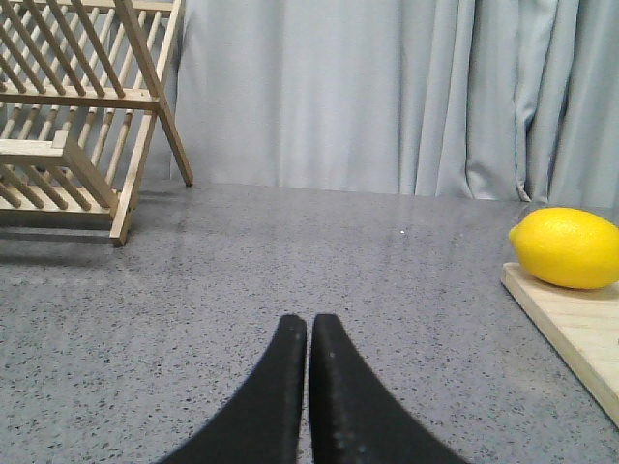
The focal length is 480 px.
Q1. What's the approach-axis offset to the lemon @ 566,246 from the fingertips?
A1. About 0.23 metres

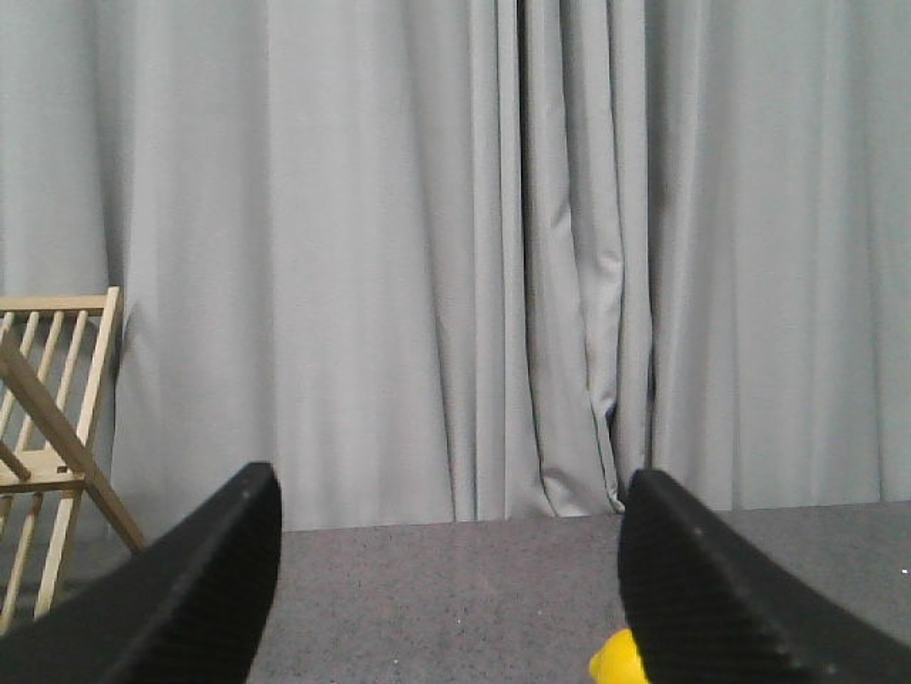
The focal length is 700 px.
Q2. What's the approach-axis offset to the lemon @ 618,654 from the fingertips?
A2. About 0.24 metres

